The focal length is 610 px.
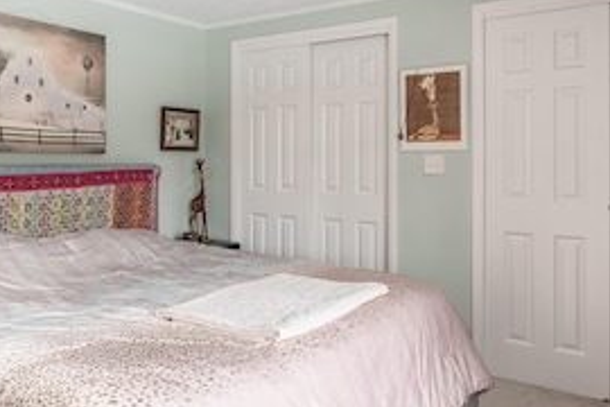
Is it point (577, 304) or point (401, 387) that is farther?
point (577, 304)

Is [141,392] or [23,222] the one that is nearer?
[141,392]

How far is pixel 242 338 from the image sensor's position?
1944 millimetres

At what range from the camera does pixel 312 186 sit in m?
4.29

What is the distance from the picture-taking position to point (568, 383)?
3.58 metres

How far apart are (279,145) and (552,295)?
198 centimetres

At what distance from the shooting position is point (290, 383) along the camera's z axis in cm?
172

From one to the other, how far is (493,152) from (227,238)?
6.68 feet

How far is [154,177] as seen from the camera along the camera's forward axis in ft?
13.1

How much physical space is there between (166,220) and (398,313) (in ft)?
7.95

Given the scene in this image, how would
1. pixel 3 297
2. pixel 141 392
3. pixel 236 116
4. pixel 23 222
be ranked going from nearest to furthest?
pixel 141 392 → pixel 3 297 → pixel 23 222 → pixel 236 116

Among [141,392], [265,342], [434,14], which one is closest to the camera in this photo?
[141,392]

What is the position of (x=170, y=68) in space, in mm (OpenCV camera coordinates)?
(-1017, -1002, 4350)

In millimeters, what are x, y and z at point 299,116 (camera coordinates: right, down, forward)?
(-69, -627, 4305)

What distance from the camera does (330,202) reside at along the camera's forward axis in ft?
13.9

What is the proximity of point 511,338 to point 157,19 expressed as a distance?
10.2 ft

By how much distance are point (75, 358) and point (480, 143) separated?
2.72 metres

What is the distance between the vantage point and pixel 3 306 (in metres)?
2.27

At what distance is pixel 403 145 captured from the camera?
391 cm

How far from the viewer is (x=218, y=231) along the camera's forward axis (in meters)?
4.71

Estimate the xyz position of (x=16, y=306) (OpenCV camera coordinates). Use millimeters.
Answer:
(-1140, 401, 2276)

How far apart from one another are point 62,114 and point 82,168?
1.17ft

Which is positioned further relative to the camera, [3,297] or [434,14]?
[434,14]
